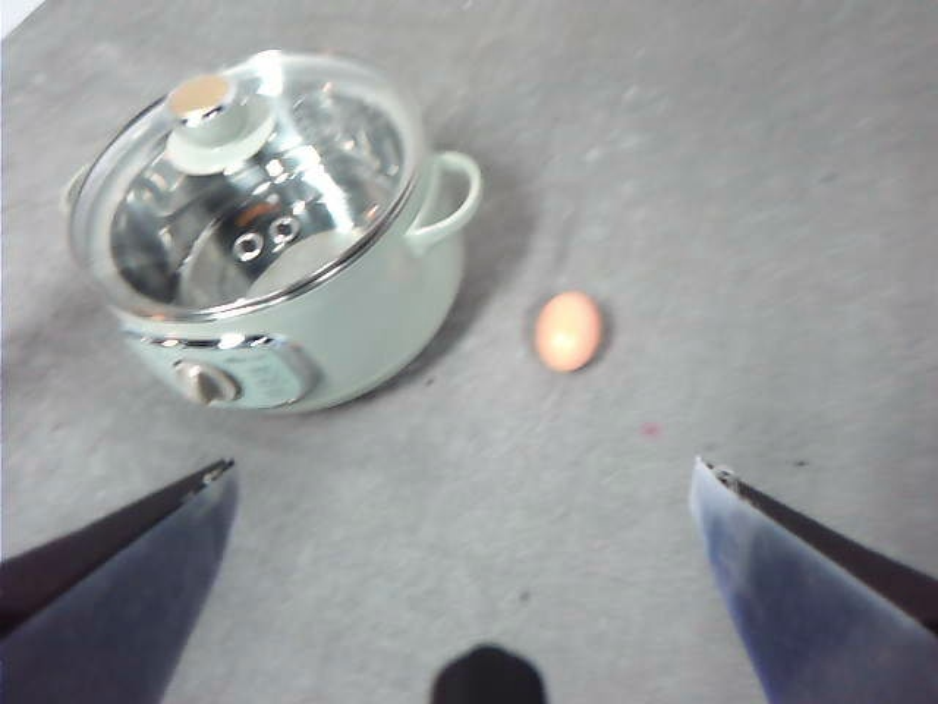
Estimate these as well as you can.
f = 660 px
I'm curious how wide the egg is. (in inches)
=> roughly 1.8 inches
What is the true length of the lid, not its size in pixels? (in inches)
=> roughly 8.8 inches
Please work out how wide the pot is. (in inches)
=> roughly 9.6 inches
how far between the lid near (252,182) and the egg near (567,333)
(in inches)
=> roughly 10.2 inches
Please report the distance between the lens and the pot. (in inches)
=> roughly 20.3 inches
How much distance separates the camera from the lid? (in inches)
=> roughly 19.4 inches
